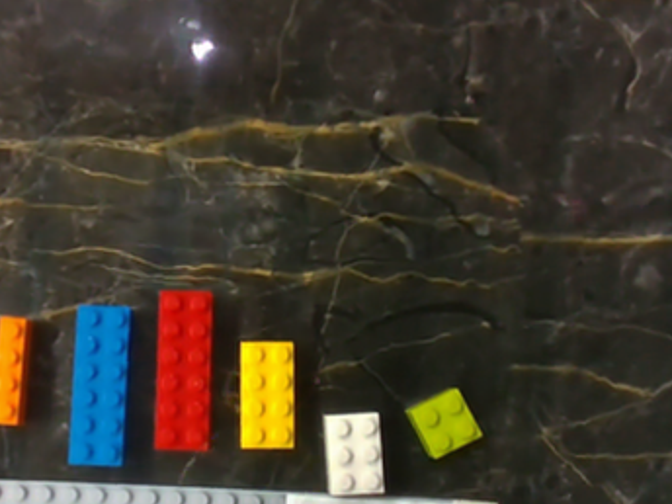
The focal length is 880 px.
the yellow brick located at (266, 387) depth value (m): 0.266
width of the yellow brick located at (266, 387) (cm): 1.6
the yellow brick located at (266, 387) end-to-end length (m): 0.032
